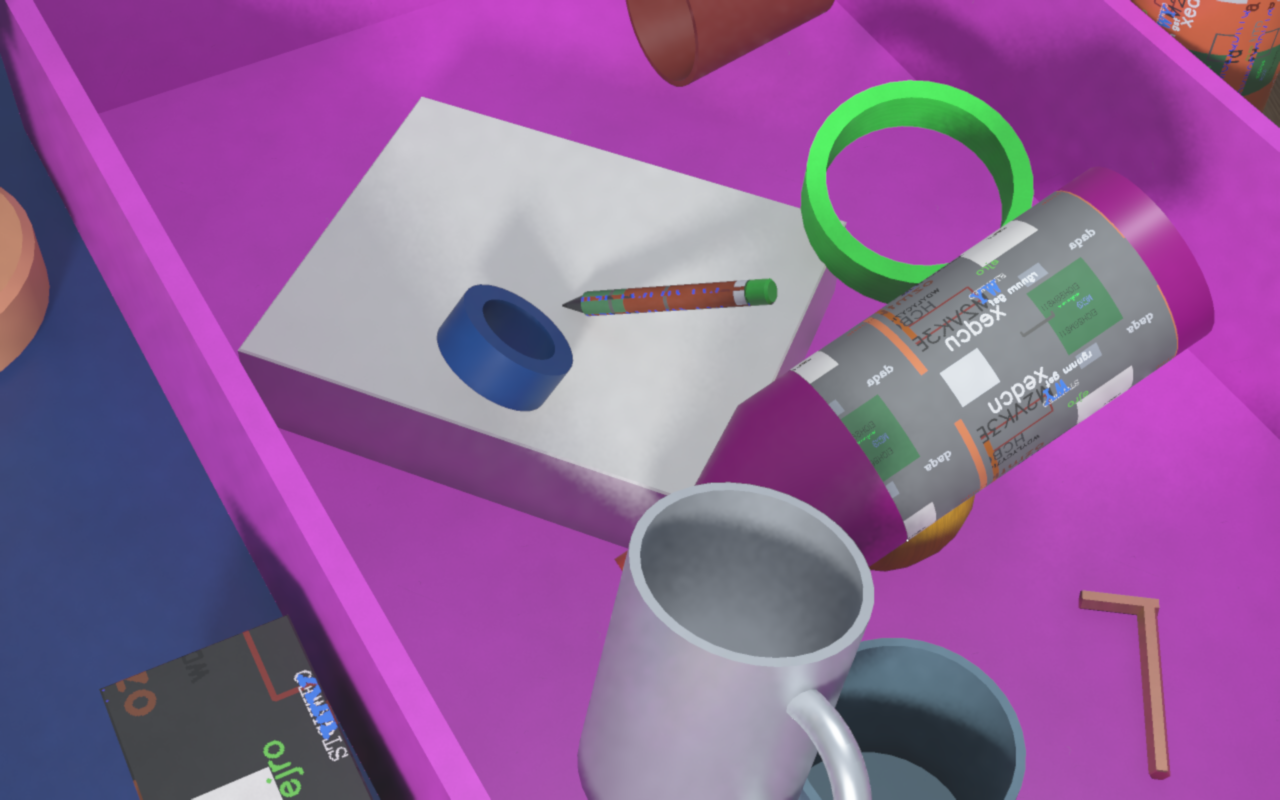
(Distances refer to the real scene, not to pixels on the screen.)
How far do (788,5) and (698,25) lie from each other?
0.054 meters

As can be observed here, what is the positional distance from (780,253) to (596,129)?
0.494ft

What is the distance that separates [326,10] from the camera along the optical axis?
0.856 m

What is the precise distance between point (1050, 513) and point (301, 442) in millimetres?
301

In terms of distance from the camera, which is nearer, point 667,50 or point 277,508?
point 277,508

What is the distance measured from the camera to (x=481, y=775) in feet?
2.029

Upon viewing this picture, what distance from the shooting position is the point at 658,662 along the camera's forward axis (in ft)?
1.519

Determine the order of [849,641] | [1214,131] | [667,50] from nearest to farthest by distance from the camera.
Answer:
[849,641] < [1214,131] < [667,50]

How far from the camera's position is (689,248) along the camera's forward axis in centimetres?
72.4

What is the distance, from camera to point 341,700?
60.6 centimetres

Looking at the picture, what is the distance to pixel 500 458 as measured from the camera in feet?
2.193

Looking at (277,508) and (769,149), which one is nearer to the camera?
(277,508)

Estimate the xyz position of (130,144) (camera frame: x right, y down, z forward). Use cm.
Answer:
(-23.6, -11.8, 81.6)

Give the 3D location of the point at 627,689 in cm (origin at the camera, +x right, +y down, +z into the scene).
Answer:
(-0.3, 7.9, 47.9)

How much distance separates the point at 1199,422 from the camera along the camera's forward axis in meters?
0.731

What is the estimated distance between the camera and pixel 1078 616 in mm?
669

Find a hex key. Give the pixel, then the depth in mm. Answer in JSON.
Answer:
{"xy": [1148, 669], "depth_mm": 647}

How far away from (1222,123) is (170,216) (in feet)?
1.475

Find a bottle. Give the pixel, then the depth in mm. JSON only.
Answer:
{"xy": [974, 365], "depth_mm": 559}
